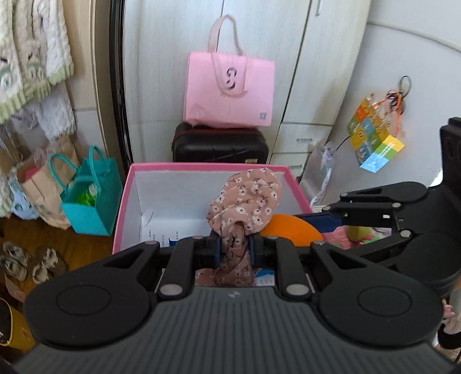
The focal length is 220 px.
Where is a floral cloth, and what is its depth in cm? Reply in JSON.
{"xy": [244, 206], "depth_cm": 12.8}
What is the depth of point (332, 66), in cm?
83.9
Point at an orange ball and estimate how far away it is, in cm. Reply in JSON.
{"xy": [292, 227], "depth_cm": 14.7}
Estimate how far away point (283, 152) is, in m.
1.146
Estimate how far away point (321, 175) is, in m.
1.133
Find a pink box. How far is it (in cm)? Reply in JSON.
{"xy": [167, 199], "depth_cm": 28.1}
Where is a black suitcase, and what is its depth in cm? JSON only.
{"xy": [200, 143], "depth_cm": 74.0}
